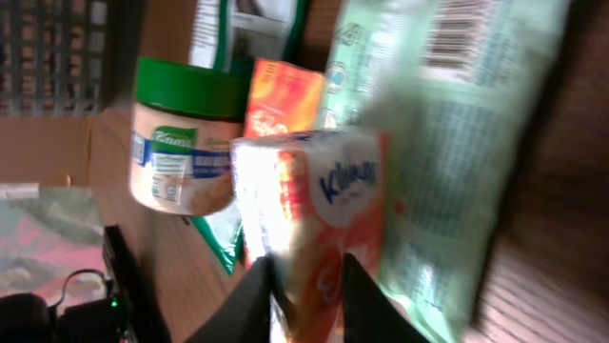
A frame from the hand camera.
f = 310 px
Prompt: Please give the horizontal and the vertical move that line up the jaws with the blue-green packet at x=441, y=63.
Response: Go 4.4 cm to the right and 6.2 cm up.

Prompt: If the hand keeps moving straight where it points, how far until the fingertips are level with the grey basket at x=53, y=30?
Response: Around 32.6 cm to go.

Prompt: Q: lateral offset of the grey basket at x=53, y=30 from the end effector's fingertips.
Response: Something like 29.7 cm to the left.

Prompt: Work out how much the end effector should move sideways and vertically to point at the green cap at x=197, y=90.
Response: 5.5 cm to the left and 4.2 cm up should do it.

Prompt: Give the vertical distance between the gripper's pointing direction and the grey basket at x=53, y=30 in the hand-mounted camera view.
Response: About 7.2 cm up.

